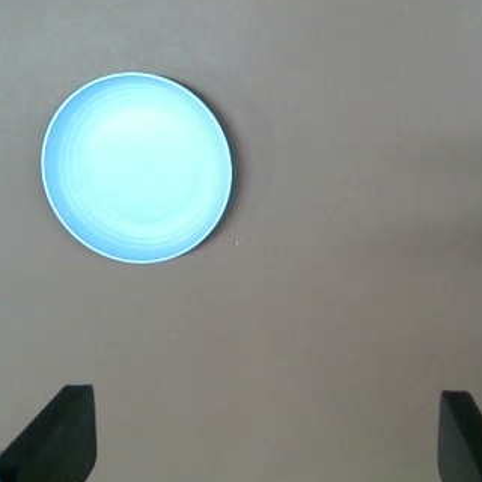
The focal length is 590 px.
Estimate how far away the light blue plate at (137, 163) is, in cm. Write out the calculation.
True size ≈ 19.8 cm
Edges: (137, 73), (137, 262)
Size in the image = 262 - 73 = 189 px
Depth = focal length × true size / size in the image = 590 × 19.8 / 189 = 61.8 cm
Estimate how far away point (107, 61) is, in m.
0.606
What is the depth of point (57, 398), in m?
0.142
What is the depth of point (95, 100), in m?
0.602
